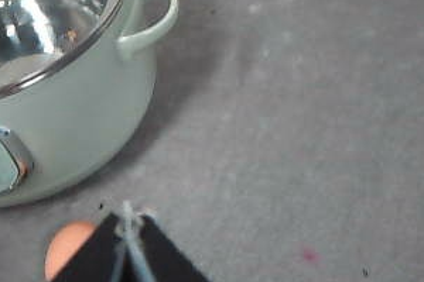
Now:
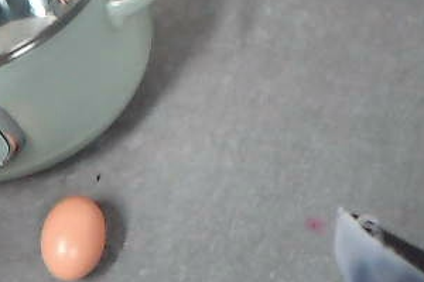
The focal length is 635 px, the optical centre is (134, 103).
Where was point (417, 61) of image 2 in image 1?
[407, 104]
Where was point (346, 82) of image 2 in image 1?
[340, 122]
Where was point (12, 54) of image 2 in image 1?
[22, 84]
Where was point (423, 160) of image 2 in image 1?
[412, 196]
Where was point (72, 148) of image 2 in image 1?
[78, 176]
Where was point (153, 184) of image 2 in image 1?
[154, 213]
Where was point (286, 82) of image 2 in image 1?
[282, 120]
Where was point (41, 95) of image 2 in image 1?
[52, 122]
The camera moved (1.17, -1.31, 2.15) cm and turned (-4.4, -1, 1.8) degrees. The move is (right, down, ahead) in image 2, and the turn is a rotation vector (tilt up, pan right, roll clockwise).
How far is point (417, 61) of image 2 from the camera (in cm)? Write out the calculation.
In image 1: (407, 104)
Lens distortion: small
Corrected for the turn = (407, 104) rotated by (4.4, 1, -1.8) degrees = (420, 46)
Parallax in y = 46 - 61 = -15 px
Pixels from centre = 46 - 103 = -57 px
Depth = (focal length * move down - pixels from centre * move ahead) / parallax = (635 * (-1.31) - (-57) * 2.15) / (-15) = (-831.85 - (-122.55)) / (-15) = -709.3 / (-15) = 47.3 cm
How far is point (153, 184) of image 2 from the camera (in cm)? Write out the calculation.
In image 1: (154, 213)
Lens distortion: small
Corrected for the turn = (154, 213) rotated by (4.4, 1, -1.8) degrees = (167, 163)
Parallax in y = 163 - 184 = -21 px
Pixels from centre = 163 - 103 = 60 px
Depth = (focal length * move down - pixels from centre * move ahead) / parallax = (635 * (-1.31) - 60 * 2.15) / (-21) = (-831.85 - 129) / (-21) = -960.85 / (-21) = 45.8 cm
